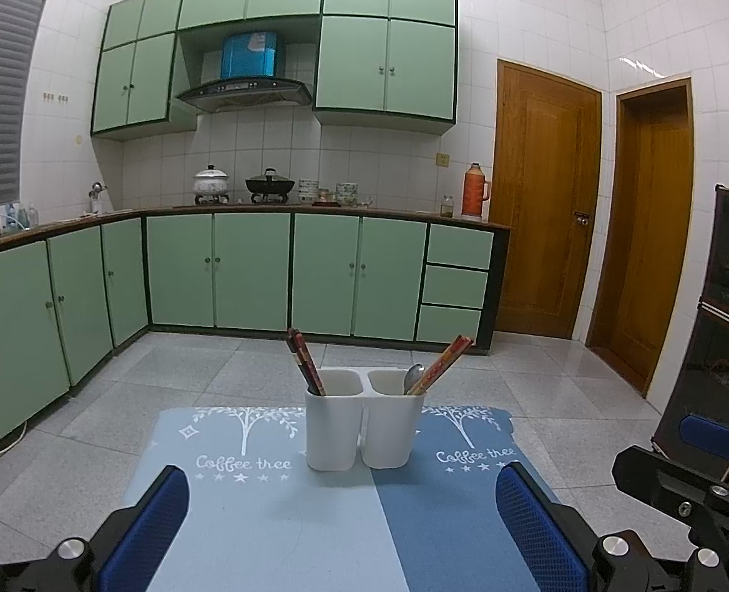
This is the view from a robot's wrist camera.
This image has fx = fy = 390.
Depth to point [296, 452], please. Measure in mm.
497
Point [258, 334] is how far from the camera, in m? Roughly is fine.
2.22
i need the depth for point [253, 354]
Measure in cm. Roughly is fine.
201
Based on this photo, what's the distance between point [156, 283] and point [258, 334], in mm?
736
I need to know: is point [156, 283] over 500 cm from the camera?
no
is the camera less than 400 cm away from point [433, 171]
yes
